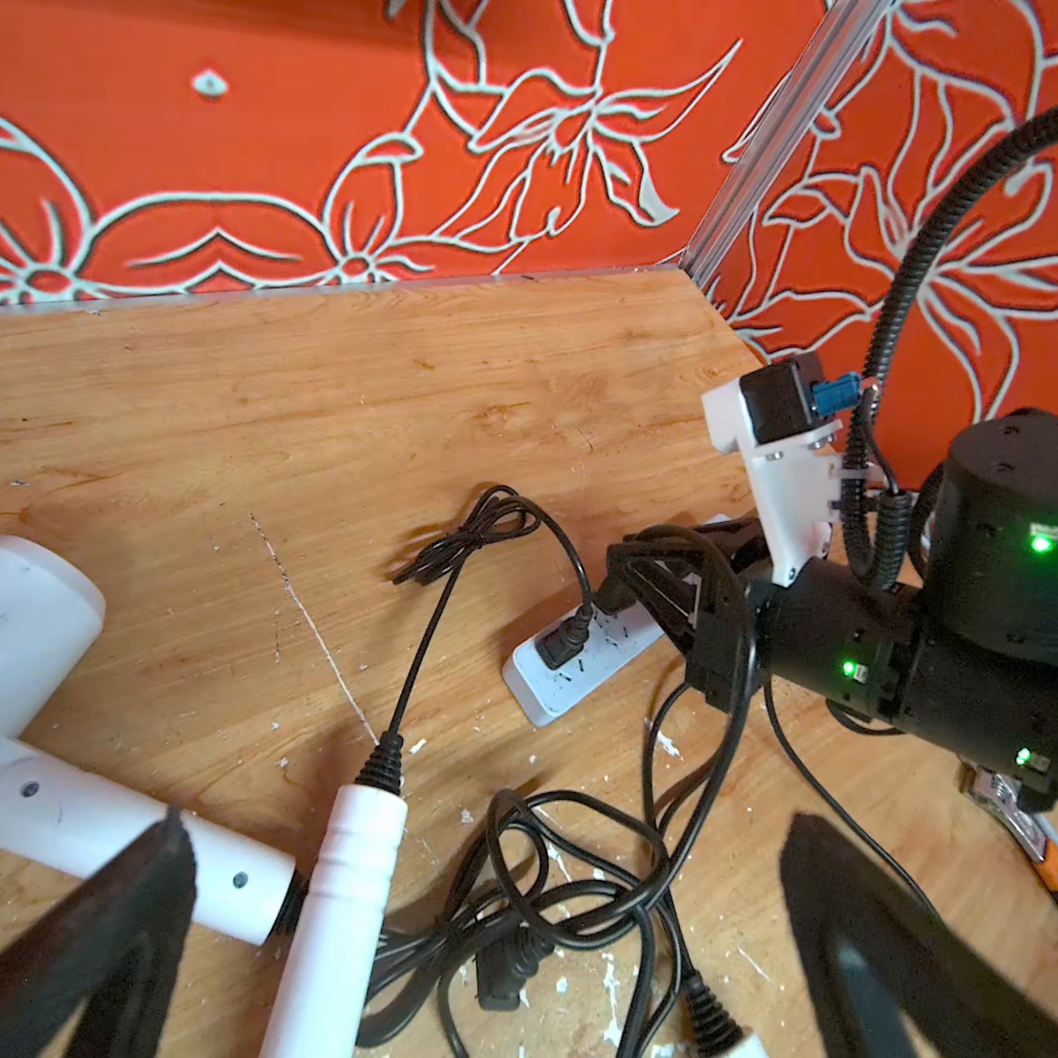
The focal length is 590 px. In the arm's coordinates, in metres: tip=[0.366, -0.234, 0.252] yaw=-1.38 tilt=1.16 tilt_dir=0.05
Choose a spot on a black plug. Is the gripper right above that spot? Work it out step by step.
Black plug: pixel (506, 964)
Going straight down, the gripper lands at: (344, 943)
Error right in the image: about 0.076 m
Error up in the image: about -0.004 m
Image right, in the arm's axes = (cos(yaw), sin(yaw)) = (cos(-1.38), sin(-1.38)) = (0.190, -0.982)
Image up, in the arm's axes = (-sin(yaw), cos(yaw)) = (0.982, 0.190)
Move = error right * image right + error up * image up = 0.076 * (0.190, -0.982) + (-0.004) * (0.982, 0.190) = (0.011, -0.075) m
New position = tip + move = (0.366, -0.234) + (0.011, -0.075) = (0.377, -0.309) m
Distance to move = sqrt(0.011^2 + (-0.075)^2) = 0.076 m
Lined up (within 0.02 m)? 0.076 >= 0.02, so no
